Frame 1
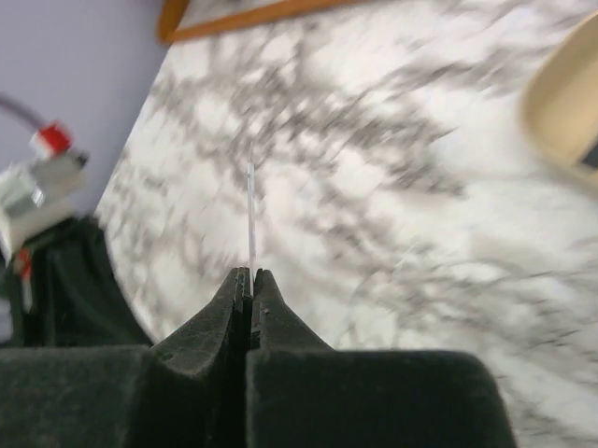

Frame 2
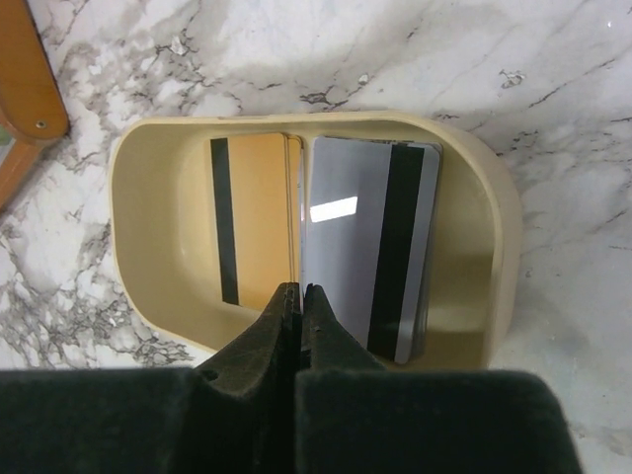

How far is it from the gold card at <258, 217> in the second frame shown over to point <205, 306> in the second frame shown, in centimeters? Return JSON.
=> {"result_cm": 6.1}
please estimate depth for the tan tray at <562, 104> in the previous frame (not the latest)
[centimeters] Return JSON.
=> {"result_cm": 26.8}
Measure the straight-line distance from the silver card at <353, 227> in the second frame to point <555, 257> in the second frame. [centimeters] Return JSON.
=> {"result_cm": 7.3}
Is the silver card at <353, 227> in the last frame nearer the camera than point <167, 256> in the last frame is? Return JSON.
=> {"result": true}
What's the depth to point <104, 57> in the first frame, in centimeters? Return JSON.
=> {"result_cm": 63.4}
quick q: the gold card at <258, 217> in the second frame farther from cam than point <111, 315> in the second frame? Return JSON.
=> {"result": false}
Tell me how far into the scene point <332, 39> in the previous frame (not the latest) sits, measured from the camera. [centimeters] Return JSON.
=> {"result_cm": 42.9}
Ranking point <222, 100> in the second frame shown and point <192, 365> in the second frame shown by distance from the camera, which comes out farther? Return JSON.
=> {"result": "point <192, 365> in the second frame shown"}
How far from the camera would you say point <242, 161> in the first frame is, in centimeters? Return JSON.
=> {"result_cm": 47.1}
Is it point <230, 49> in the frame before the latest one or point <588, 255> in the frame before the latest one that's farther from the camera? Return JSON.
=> {"result": "point <230, 49> in the frame before the latest one"}
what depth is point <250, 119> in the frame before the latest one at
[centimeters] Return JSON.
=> {"result_cm": 47.9}
